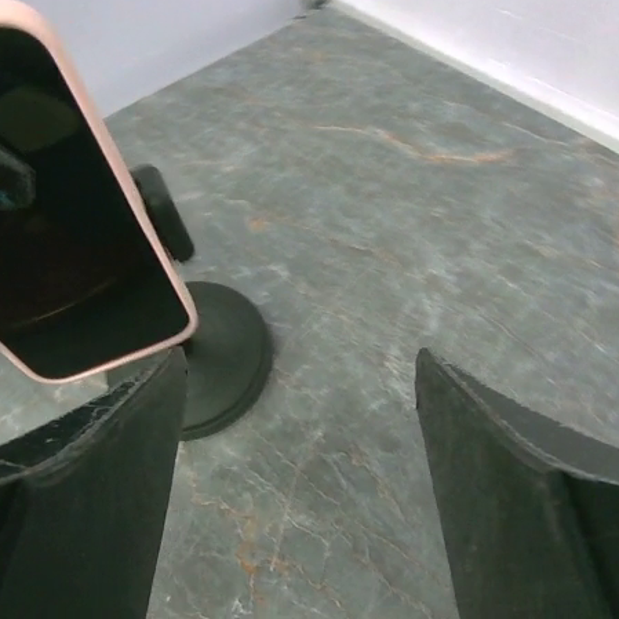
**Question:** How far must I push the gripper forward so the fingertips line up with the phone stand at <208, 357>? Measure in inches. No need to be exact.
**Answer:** 4

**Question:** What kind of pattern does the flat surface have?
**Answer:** Marble-like, with rusty and pale veins

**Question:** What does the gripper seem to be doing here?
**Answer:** Possibly approaching the phone and its stand

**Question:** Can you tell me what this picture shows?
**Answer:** Two dark gripper fingers reach over a grey-green marbled surface, with a pink-edged phone on a dark round-based stand at the left and pale walls behind.

